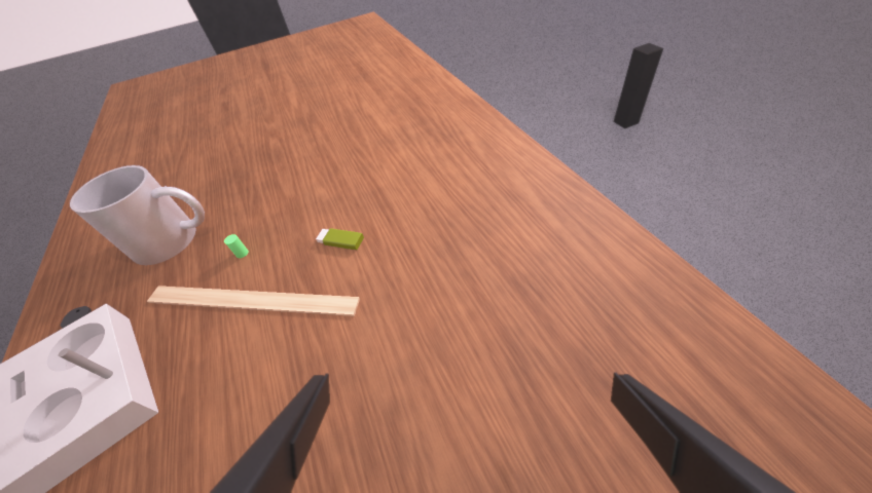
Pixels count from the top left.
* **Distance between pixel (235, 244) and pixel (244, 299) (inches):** 3
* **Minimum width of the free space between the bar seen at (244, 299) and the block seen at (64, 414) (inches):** 1
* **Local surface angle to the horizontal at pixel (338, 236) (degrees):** 1
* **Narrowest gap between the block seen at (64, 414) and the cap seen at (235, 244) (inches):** 5
